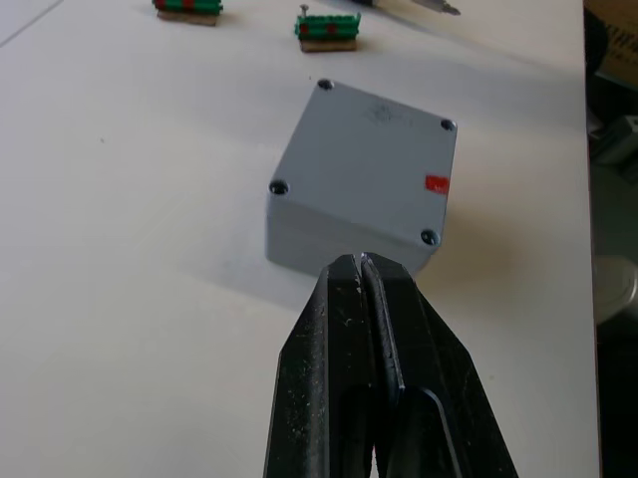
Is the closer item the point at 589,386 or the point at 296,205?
the point at 296,205

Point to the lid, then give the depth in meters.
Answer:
[371, 149], 0.169 meters

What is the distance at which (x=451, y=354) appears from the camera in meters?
0.07

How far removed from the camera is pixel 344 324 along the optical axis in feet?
0.22

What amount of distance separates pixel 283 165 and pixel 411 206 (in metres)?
0.05

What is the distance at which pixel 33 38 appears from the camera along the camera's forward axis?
0.24 meters

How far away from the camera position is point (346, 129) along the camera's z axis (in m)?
0.17

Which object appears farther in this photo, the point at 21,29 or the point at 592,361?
the point at 21,29

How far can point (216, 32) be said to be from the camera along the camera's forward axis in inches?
10.79

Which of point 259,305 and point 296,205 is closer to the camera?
point 296,205

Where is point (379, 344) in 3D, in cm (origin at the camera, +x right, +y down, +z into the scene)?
(1.0, 1.8, 6.6)

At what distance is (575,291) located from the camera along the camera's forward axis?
0.690ft

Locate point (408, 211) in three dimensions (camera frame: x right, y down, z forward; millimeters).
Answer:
(35, -11, 156)

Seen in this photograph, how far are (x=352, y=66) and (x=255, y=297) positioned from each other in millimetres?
185

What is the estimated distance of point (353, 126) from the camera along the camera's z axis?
6.84 inches

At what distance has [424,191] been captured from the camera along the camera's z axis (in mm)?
162

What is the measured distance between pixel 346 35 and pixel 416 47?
0.06 metres
